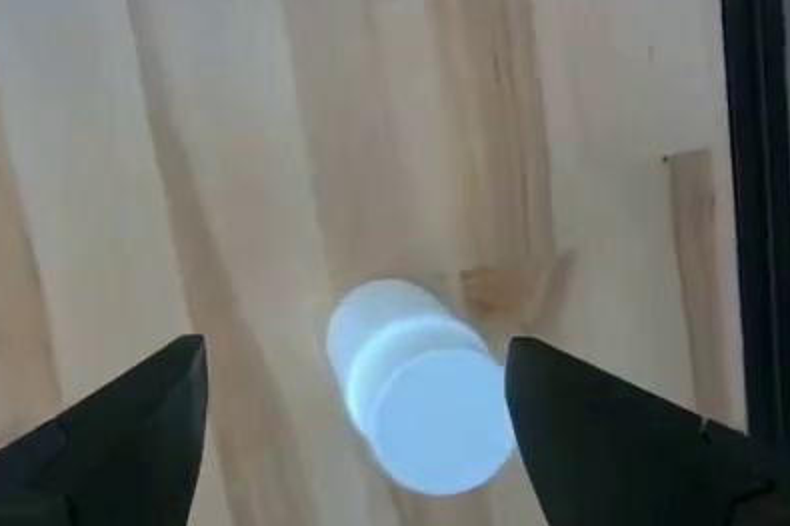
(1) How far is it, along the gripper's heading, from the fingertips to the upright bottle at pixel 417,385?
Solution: 0.047 metres
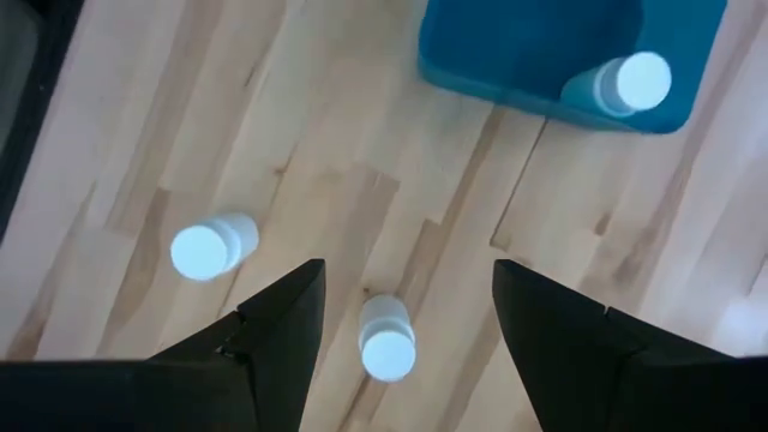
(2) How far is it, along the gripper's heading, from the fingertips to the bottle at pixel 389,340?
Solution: 0.115 metres
